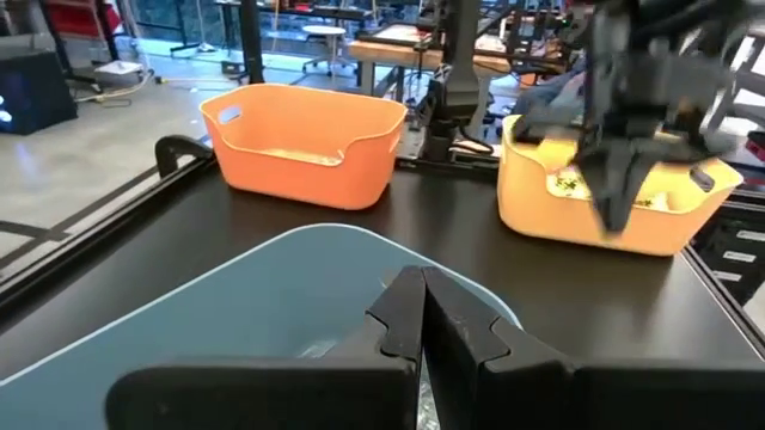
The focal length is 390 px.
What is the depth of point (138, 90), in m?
3.805
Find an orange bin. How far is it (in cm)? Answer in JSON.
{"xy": [306, 139], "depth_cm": 68.2}
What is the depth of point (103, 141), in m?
2.728
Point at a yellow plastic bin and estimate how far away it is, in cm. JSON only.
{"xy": [545, 215], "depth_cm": 50.4}
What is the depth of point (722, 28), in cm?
27.7
